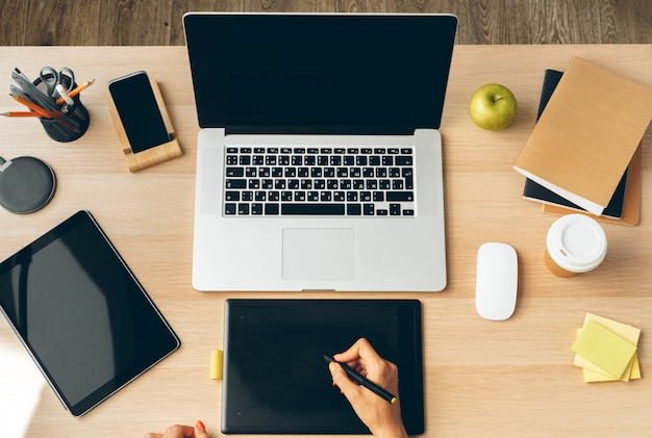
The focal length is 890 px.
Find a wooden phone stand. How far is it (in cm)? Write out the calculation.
Position in the image: (150, 152)
Edges: (109, 93), (155, 163)
Size in pixels = sqrt((155 - 109)^2 + (163 - 93)^2) = 84 px
Real size: about 12.2 cm
Depth = focal length * real size / size in pixels = 890 * 12.2 / 84 = 129.3 cm
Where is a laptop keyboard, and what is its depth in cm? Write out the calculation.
Position in the image: (320, 181)
Edges: (226, 181), (414, 181)
Size in pixels = 414 - 226 = 188 px
Real size: about 26.8 cm
Depth = focal length * real size / size in pixels = 890 * 26.8 / 188 = 126.9 cm
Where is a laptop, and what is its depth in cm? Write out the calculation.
Position in the image: (319, 150)
Edges: (319, 15), (319, 289)
Size in pixels = 289 - 15 = 274 px
Real size: about 38.8 cm
Depth = focal length * real size / size in pixels = 890 * 38.8 / 274 = 126.0 cm
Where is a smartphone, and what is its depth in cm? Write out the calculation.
Position in the image: (139, 111)
Edges: (124, 76), (152, 147)
Size in pixels = sqrt((152 - 124)^2 + (147 - 76)^2) = 76 px
Real size: about 11.2 cm
Depth = focal length * real size / size in pixels = 890 * 11.2 / 76 = 131.2 cm
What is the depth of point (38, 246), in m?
1.25
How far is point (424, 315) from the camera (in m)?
1.25
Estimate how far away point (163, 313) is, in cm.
125.3
